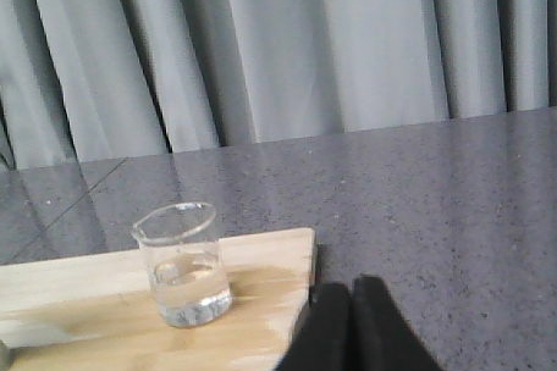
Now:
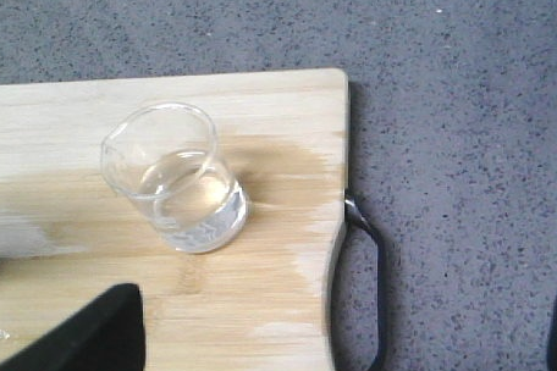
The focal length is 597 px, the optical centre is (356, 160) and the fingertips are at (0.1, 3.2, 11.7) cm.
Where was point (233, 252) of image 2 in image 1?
[218, 323]
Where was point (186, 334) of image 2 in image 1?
out of view
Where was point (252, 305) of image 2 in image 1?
[230, 350]
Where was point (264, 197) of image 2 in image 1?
[246, 293]
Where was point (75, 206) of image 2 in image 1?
[93, 313]
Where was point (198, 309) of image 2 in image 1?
[185, 356]
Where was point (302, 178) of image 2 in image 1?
[277, 281]
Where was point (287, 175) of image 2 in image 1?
[266, 280]
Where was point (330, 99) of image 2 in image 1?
[301, 241]
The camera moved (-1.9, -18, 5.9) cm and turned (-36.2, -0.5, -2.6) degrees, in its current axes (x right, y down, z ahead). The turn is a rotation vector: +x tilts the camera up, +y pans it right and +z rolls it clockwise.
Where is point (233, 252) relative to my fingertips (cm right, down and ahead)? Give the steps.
Same point in image 1: (218, 323)
Lens distortion: small
With the camera's turn undone = (218, 323) rotated by (36.2, 0.5, 2.6) degrees = (220, -75)
Disparity in y = -75 − 252 = -327 px
Pixels from centre = -75 − 160 = -235 px
Depth = (focal length × move down − pixels from centre × move ahead) / disparity = (597 × (-18) − (-235) × 5.9) / (-327) = (-10746 − (-1386.5)) / (-327) = -9359.5 / (-327) = 28.6 cm
Right of the camera = (x − centre x) × depth / focal length = (233 − 356) × 28.6 / 597 = -5.9 cm
Down from the camera = (y − centre y) × depth / focal length = (252 − 160) × 28.6 / 597 = 4.4 cm
From the fingertips = (right, down, depth) − fingertips = (-5.9, 4.4, 28.6) − (0.1, 3.2, 11.7) = (-6.0, 1.2, 16.9) cm
Between the fingers? no
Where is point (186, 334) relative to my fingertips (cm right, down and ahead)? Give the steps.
Same point in image 1: out of view, so can't triangulate
Depth by eye ≈ 26.6 cm
Right of the camera = (x − centre x) × depth / focal length = (186 − 356) × 26.6 / 597 = -7.6 cm
Down from the camera = (y − centre y) × depth / focal length = (334 − 160) × 26.6 / 597 = 7.8 cm
From the fingertips = (right, down, depth) − fingertips = (-7.6, 7.8, 26.6) − (0.1, 3.2, 11.7) = (-7.7, 4.6, 14.9) cm
Between the fingers? no
